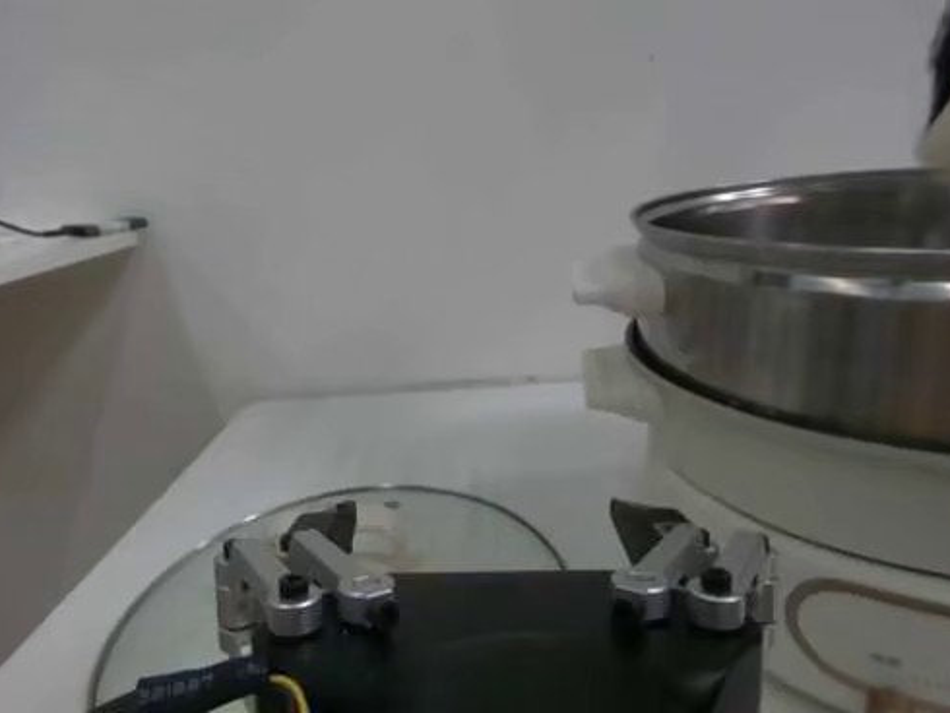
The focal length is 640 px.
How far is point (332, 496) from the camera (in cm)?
52.2
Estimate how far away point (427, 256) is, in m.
0.684
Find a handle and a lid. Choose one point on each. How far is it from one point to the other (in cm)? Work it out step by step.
Handle: at (621, 283), depth ≈ 31.5 cm
Lid: at (427, 527), depth ≈ 46.0 cm
Gap across the image ≈ 18.8 cm
Depth gap = 46.0 − 31.5 = 14.5 cm
Total distance = √(gap across the image² + depth gap²) = √(18.8² + 14.5²) = 23.7 cm
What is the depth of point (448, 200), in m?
0.663
